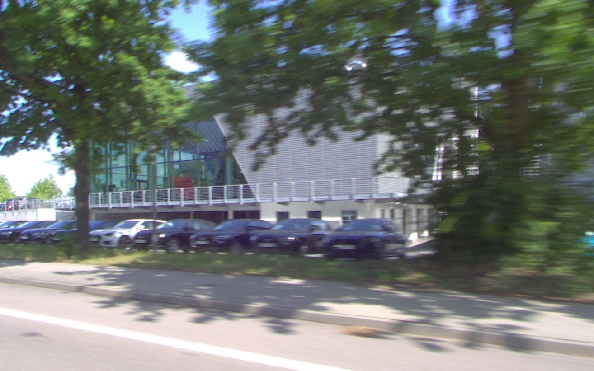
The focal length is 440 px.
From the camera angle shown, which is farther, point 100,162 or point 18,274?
point 100,162

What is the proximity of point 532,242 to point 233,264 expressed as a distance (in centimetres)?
659

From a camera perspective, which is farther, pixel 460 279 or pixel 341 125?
pixel 460 279

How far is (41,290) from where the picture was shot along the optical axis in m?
9.04

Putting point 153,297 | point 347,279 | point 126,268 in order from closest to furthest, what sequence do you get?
point 153,297 < point 347,279 < point 126,268

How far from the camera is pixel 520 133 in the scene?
372 inches

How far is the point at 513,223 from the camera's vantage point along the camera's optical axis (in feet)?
28.6

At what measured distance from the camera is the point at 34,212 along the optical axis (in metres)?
44.9

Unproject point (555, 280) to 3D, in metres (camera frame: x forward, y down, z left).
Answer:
(8.07, 1.58, -4.41)

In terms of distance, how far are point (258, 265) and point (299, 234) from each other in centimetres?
399

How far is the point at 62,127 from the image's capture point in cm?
1508

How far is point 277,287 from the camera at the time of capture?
28.0ft

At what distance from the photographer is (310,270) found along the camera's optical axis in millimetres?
9965

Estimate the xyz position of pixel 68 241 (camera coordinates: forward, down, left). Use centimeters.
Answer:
(1370, 173, 744)

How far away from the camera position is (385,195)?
2704cm

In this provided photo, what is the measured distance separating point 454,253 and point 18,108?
14.4 metres

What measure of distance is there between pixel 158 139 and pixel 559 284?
10430 mm

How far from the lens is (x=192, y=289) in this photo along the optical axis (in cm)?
847

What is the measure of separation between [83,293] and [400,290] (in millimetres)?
6376

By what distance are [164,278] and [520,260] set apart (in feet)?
24.1

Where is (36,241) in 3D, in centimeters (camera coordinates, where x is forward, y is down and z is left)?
(1748, 226, 1091)

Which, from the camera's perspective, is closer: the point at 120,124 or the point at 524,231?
the point at 524,231

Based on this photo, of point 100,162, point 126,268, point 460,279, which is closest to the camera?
point 460,279
